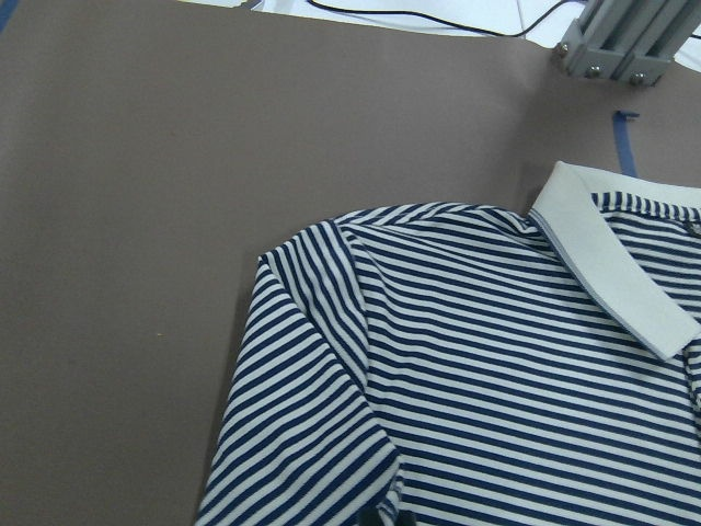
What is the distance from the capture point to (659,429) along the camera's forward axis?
240 mm

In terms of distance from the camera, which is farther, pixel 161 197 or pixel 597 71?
pixel 597 71

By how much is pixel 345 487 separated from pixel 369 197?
5.75 inches

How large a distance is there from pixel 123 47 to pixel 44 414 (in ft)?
0.70

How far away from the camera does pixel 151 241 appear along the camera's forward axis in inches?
9.81

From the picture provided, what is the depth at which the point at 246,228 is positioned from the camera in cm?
25.8

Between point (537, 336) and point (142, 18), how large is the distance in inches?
11.68

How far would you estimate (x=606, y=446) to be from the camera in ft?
0.76

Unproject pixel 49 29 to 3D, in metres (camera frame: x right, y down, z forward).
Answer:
(-0.179, -0.141, 0.301)

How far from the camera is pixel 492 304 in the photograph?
10.23 inches

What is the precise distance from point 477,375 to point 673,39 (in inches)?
10.49

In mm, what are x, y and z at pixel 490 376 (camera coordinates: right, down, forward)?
(66, 52, 240)

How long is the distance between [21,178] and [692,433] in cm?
35.2

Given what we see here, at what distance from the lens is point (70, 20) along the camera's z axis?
1.003ft

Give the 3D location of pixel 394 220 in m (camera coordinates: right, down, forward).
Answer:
(0.023, -0.024, 0.266)

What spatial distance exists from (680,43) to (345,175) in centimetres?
24.6

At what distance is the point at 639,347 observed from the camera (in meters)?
0.26

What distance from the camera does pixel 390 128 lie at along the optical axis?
29.7 cm

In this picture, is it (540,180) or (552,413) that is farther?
(540,180)

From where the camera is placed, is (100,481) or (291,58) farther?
(291,58)

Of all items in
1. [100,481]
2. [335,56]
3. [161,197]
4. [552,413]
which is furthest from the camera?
[335,56]

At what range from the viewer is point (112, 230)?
0.25 metres

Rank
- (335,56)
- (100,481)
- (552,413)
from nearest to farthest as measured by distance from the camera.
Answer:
1. (100,481)
2. (552,413)
3. (335,56)
